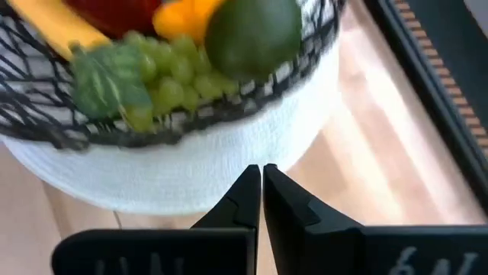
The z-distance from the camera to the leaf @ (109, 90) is 6.2 inches.
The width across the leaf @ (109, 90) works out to 1.6 inches.
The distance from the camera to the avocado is 6.3 inches.
